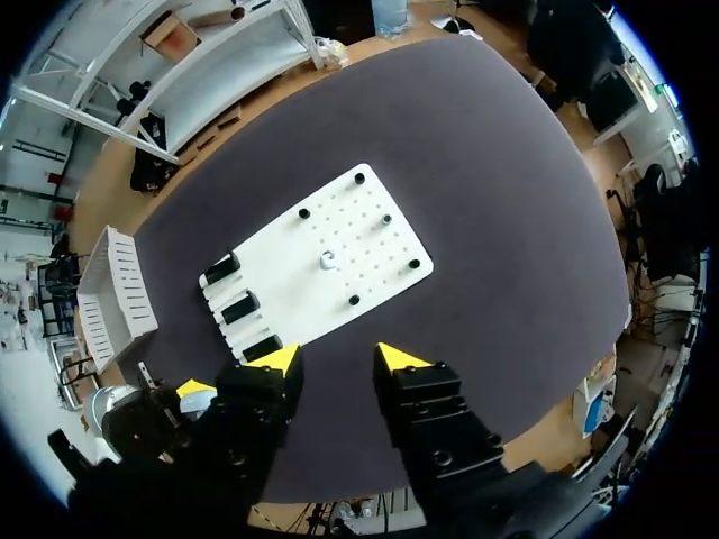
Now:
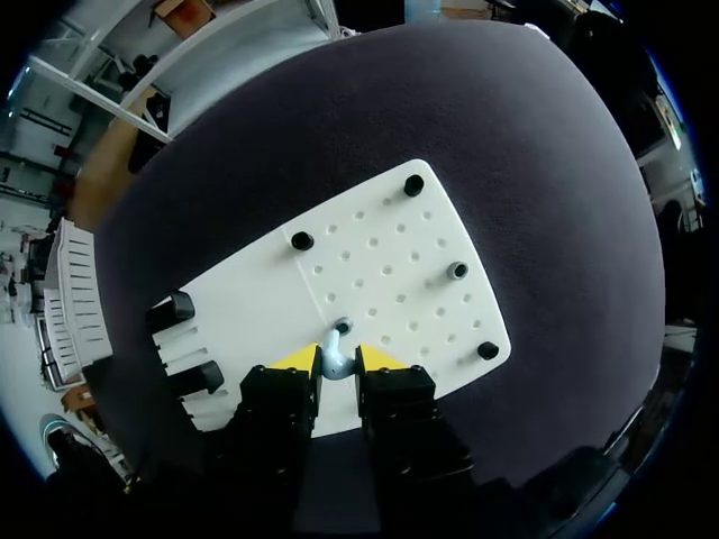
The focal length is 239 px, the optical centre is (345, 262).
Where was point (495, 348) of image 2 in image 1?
[418, 261]
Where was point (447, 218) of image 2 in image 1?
[380, 192]
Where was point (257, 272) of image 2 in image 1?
[280, 234]
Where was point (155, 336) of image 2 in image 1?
[207, 290]
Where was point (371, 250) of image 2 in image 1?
[340, 214]
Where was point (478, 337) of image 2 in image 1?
[407, 257]
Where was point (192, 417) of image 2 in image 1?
[232, 348]
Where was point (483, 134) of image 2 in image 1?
[405, 139]
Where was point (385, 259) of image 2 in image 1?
[348, 218]
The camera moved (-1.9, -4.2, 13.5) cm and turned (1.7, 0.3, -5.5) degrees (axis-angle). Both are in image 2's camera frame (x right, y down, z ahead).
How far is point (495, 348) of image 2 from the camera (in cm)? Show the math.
Same point in image 1: (418, 261)
Lens distortion: too large to triangulate
Depth by eye: about 12.4 cm
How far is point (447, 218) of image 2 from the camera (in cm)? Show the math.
Same point in image 1: (380, 192)
Lens distortion: too large to triangulate
Depth by eye: about 14.6 cm
